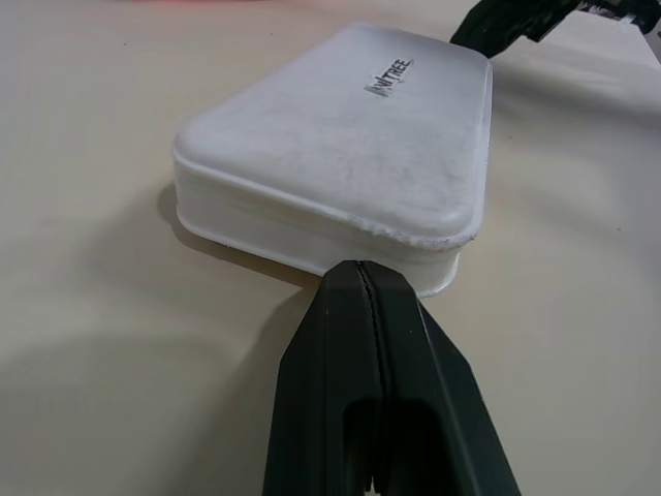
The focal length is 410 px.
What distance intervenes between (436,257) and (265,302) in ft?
0.15

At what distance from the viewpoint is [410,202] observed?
0.09 meters

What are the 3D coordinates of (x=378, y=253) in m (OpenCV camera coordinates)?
(0.011, 0.001, 0.095)

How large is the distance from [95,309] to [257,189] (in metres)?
0.05

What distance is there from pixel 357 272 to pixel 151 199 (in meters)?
0.08

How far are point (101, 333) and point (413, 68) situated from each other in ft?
0.49

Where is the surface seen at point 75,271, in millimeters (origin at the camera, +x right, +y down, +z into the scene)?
(-66, 6, 105)

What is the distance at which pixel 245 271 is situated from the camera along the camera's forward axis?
11.4cm

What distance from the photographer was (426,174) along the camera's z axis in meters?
0.10

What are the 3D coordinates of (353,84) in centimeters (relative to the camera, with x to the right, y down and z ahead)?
(0.8, -5.9, 14.6)

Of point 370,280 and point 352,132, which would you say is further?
point 352,132

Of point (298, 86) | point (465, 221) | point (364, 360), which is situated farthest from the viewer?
point (298, 86)

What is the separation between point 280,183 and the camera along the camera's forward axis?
93mm

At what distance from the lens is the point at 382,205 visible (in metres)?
0.09

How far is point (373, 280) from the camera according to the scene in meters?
0.08

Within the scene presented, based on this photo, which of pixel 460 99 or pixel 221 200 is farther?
pixel 460 99

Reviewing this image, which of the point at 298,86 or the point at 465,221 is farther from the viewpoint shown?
the point at 298,86

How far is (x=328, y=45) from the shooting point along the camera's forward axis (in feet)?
0.57

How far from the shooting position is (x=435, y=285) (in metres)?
0.10

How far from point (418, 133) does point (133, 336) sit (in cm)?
9.6

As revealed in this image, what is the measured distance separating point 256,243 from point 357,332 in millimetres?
47

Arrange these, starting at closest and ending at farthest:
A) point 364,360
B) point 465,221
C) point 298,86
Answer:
point 364,360, point 465,221, point 298,86

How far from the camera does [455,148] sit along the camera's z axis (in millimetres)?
119
